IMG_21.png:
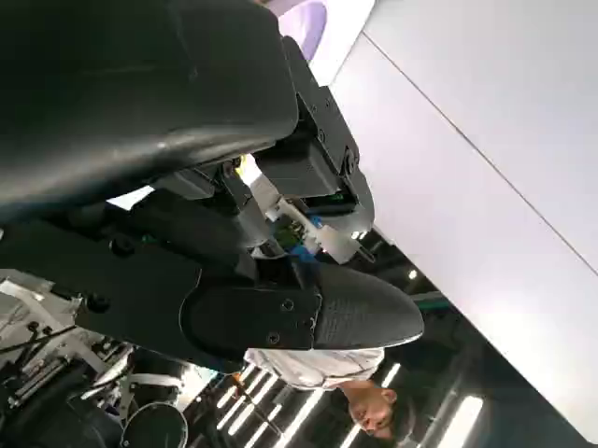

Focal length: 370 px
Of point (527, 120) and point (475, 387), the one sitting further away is point (475, 387).
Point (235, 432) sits 316.0 cm from the camera.
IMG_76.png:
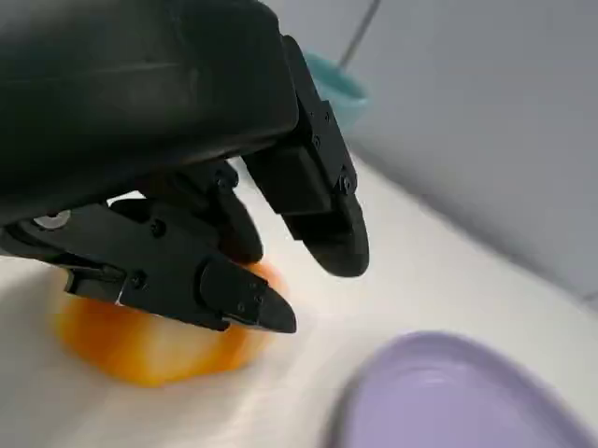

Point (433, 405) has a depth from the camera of 22.9 cm.
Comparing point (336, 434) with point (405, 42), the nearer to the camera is point (336, 434).
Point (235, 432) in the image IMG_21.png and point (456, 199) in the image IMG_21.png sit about 321.3 cm from each other.
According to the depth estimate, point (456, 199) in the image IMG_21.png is 68.0 cm from the camera.
